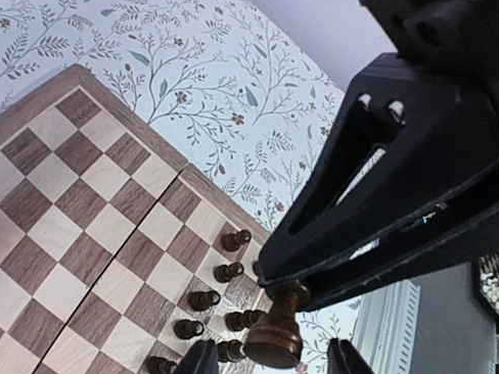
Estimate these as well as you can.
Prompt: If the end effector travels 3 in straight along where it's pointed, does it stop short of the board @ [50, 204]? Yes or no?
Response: yes

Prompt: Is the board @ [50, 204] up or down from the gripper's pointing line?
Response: down

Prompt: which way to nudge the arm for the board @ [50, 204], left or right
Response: left

